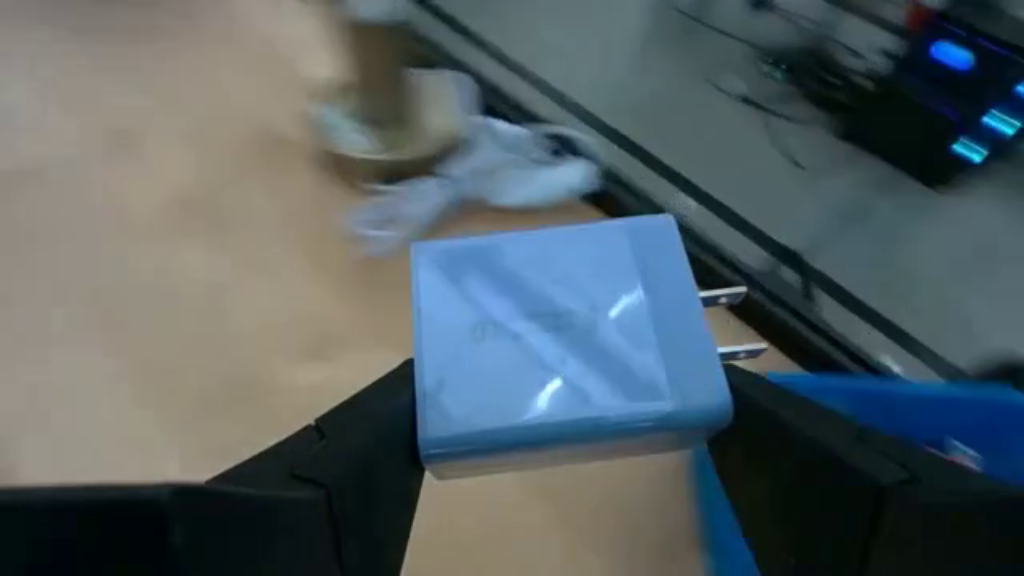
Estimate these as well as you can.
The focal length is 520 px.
Would you mind estimating how wide the light blue block is? Use inches.
approx. 2.0 inches

